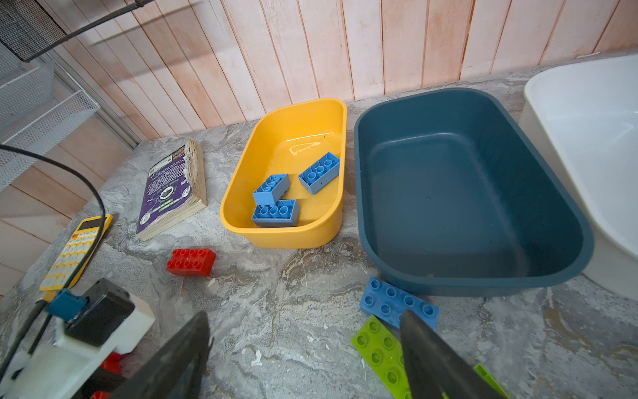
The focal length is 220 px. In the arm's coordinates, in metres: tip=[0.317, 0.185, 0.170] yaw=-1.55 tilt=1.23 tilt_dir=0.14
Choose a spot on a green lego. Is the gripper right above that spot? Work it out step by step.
Green lego: at (377, 345)
Where the gripper would land: (356, 370)
Gap right in the image ≈ 0.023 m
Gap up in the image ≈ 0.014 m
Image right, in the arm's axes = (cos(yaw), sin(yaw)) = (cos(-1.55), sin(-1.55)) = (0.021, -1.000)
Image up, in the arm's axes = (-sin(yaw), cos(yaw)) = (1.000, 0.021)
Move = gap right × image right + gap up × image up = 0.023 × (0.021, -1.000) + 0.014 × (1.000, 0.021) = (0.014, -0.023) m
Target = tip + move = (0.317, 0.185) + (0.014, -0.023) = (0.331, 0.162) m
Length of the move = √(0.014² + (-0.023)²) = 0.027 m
Lined up (within 0.02 m)? 0.027 ≥ 0.02, so no
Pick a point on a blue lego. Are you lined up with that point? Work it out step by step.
Blue lego: at (386, 301)
Where the gripper would land: (356, 370)
Gap right in the image ≈ 0.040 m
Gap up in the image ≈ 0.046 m
Image right, in the arm's axes = (cos(yaw), sin(yaw)) = (cos(-1.55), sin(-1.55)) = (0.021, -1.000)
Image up, in the arm's axes = (-sin(yaw), cos(yaw)) = (1.000, 0.021)
Move = gap right × image right + gap up × image up = 0.040 × (0.021, -1.000) + 0.046 × (1.000, 0.021) = (0.047, -0.039) m
Target = tip + move = (0.317, 0.185) + (0.047, -0.039) = (0.364, 0.146) m
Length of the move = √(0.047² + (-0.039)²) = 0.061 m
Lined up (within 0.02 m)? 0.061 ≥ 0.02, so no
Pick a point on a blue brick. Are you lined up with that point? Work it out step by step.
Blue brick: at (275, 186)
Where the gripper would land: (356, 370)
Gap right in the image ≈ -0.075 m
Gap up in the image ≈ 0.202 m
Image right, in the arm's axes = (cos(yaw), sin(yaw)) = (cos(-1.55), sin(-1.55)) = (0.021, -1.000)
Image up, in the arm's axes = (-sin(yaw), cos(yaw)) = (1.000, 0.021)
Move = gap right × image right + gap up × image up = -0.075 × (0.021, -1.000) + 0.202 × (1.000, 0.021) = (0.200, 0.079) m
Target = tip + move = (0.317, 0.185) + (0.200, 0.079) = (0.517, 0.264) m
Length of the move = √(0.200² + 0.079²) = 0.215 m
Lined up (within 0.02 m)? 0.215 ≥ 0.02, so no
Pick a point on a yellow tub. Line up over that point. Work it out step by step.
Yellow tub: at (302, 130)
Where the gripper would land: (356, 370)
Gap right in the image ≈ -0.039 m
Gap up in the image ≈ 0.345 m
Image right, in the arm's axes = (cos(yaw), sin(yaw)) = (cos(-1.55), sin(-1.55)) = (0.021, -1.000)
Image up, in the arm's axes = (-sin(yaw), cos(yaw)) = (1.000, 0.021)
Move = gap right × image right + gap up × image up = -0.039 × (0.021, -1.000) + 0.345 × (1.000, 0.021) = (0.344, 0.046) m
Target = tip + move = (0.317, 0.185) + (0.344, 0.046) = (0.661, 0.231) m
Length of the move = √(0.344² + 0.046²) = 0.347 m
Lined up before the move (within 0.02 m)? 0.347 ≥ 0.02, so no
